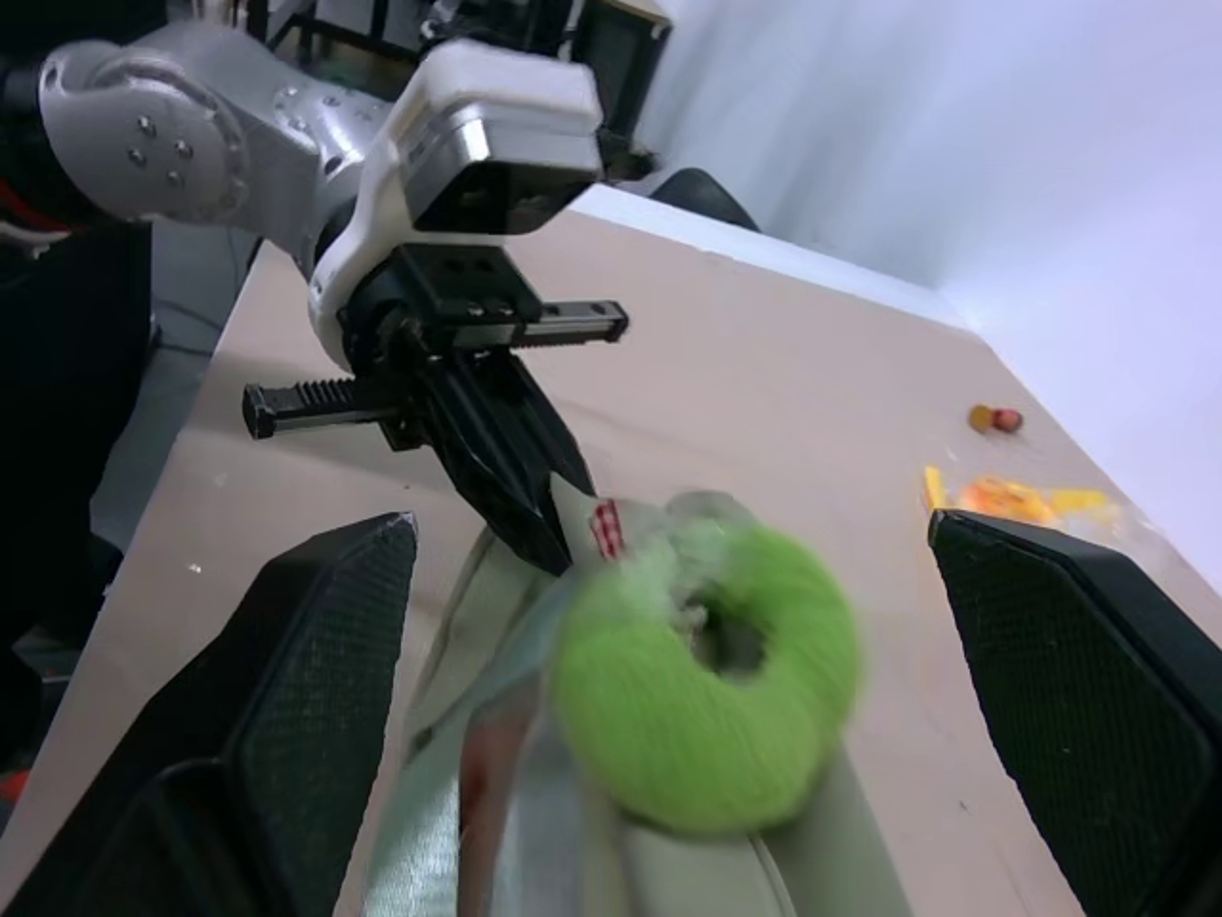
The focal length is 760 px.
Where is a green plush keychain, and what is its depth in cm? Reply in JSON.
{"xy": [701, 753], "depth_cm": 13.7}
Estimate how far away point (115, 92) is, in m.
0.23
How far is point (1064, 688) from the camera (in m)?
0.07
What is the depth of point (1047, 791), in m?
0.08
